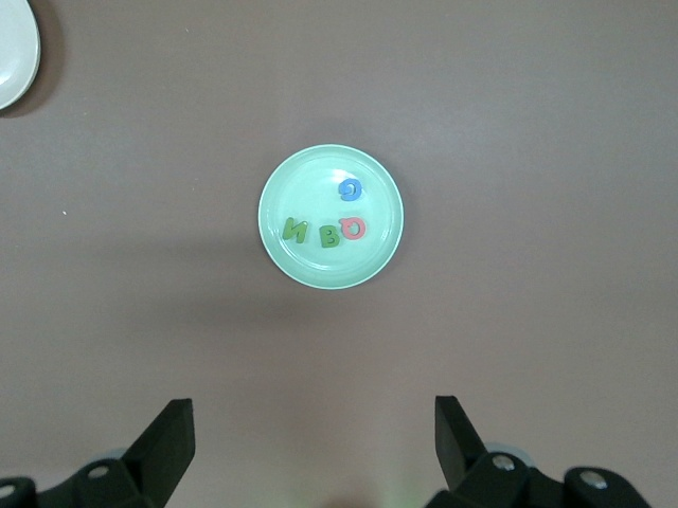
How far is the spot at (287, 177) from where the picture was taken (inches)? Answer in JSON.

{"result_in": 22}

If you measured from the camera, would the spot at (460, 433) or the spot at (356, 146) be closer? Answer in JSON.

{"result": "spot at (460, 433)"}

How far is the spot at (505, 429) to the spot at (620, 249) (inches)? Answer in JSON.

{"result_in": 13}

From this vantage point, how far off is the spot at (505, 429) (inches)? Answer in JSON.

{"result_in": 25}

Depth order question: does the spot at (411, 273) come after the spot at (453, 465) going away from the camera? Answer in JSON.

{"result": true}

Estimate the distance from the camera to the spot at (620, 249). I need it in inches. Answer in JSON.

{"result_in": 23}

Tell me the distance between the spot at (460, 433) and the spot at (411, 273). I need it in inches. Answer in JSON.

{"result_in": 19}

